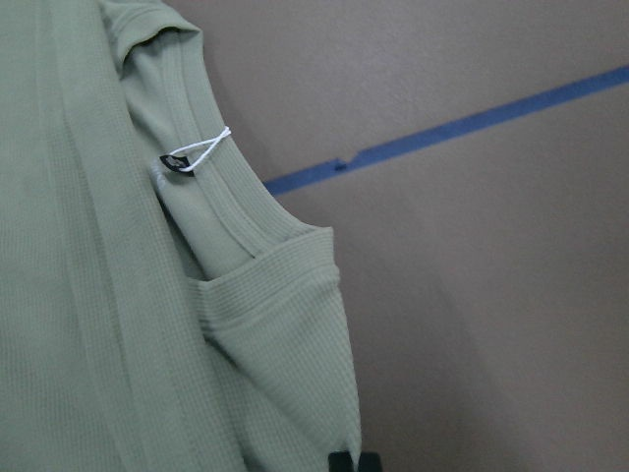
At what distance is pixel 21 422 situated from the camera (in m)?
0.211

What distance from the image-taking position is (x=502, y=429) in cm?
19.8

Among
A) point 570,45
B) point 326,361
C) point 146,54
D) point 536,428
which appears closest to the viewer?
point 326,361

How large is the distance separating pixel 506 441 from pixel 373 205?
0.124 metres

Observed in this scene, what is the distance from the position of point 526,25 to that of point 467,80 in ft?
0.170

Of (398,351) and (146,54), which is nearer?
(398,351)

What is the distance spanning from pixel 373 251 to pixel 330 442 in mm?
96

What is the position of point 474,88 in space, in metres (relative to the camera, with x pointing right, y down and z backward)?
(0.088, -0.081, -0.252)

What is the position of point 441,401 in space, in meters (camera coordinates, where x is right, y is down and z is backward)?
(0.056, 0.075, -0.203)

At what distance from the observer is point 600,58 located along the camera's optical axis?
0.825 ft

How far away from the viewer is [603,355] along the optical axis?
0.203m

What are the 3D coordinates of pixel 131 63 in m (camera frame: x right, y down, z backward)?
(-0.112, -0.104, -0.275)

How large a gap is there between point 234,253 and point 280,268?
0.027 m

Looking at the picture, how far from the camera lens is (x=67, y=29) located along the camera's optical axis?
11.35 inches

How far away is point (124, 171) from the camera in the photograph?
233mm

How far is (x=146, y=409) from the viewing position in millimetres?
185

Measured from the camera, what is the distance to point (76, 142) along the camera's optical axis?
0.838 ft

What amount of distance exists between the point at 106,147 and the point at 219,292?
0.111 meters

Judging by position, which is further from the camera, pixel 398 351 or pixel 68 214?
pixel 68 214

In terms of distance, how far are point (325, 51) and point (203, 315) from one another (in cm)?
17.0

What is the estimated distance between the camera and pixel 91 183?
239 millimetres

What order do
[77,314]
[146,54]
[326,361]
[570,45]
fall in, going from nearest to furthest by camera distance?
[326,361] < [77,314] < [570,45] < [146,54]

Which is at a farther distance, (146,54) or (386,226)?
(146,54)
